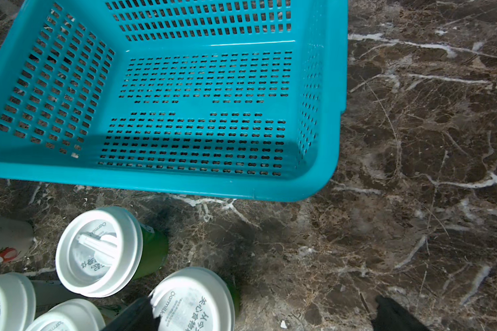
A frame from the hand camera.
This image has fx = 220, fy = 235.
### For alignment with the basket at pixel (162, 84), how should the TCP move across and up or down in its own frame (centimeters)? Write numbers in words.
Left fifteen centimetres, up six centimetres.

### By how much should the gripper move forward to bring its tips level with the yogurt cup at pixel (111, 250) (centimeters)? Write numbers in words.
Eight centimetres.

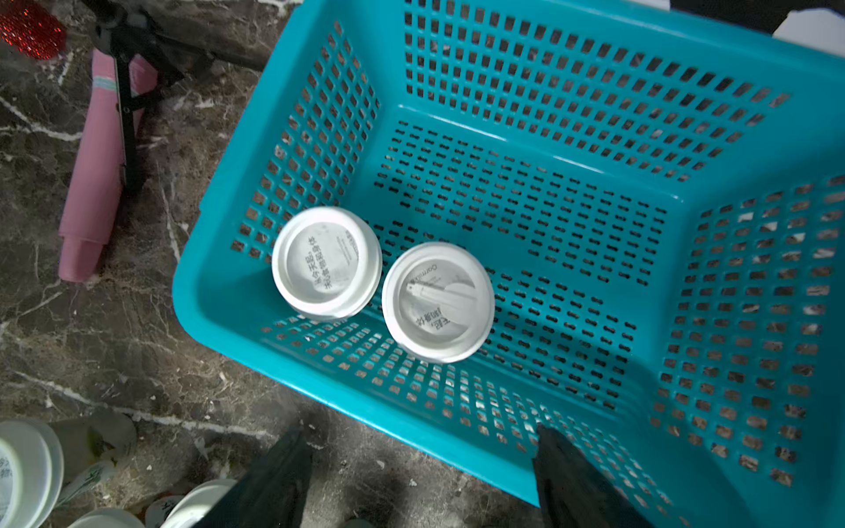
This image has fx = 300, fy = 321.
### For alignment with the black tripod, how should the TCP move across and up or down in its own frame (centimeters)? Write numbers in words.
Left twenty-four centimetres, up fourteen centimetres.

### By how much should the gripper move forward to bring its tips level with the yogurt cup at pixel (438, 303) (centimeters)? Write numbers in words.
Ten centimetres.

